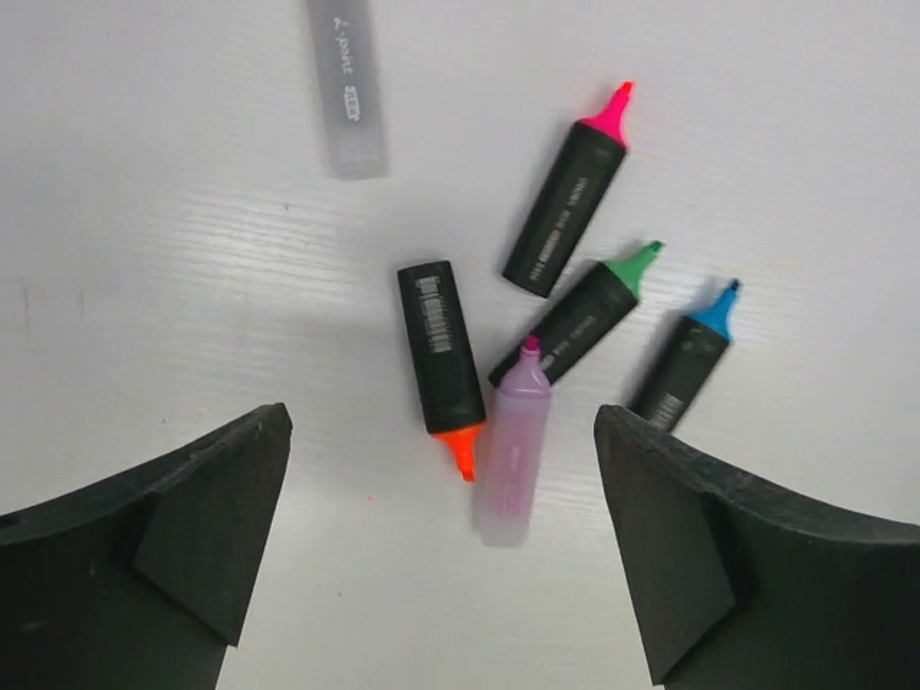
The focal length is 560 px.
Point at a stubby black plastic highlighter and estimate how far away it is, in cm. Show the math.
Position in the image: (592, 154)
Opposite edges: (525, 289), (628, 82)
Apparent size = √((628 - 525)² + (289 - 82)²) = 231 px
Physical size ≈ 9.9 cm
Distance from the camera = focal length × physical size / apparent size = 560 × 9.9 / 231 = 24.0 cm
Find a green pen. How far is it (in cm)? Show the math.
Position in the image: (601, 298)
Opposite edges: (578, 284), (617, 324)
Apparent size = √((617 - 578)² + (324 - 284)²) = 56 px
Physical size ≈ 2.5 cm
Distance from the camera = focal length × physical size / apparent size = 560 × 2.5 / 56 = 25.0 cm
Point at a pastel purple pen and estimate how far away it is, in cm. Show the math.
Position in the image: (522, 398)
Opposite edges: (489, 436), (540, 445)
Apparent size = √((540 - 489)² + (445 - 436)²) = 52 px
Physical size ≈ 2.3 cm
Distance from the camera = focal length × physical size / apparent size = 560 × 2.3 / 52 = 24.8 cm
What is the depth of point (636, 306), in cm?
25.3
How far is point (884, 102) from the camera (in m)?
0.266
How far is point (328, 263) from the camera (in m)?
0.243
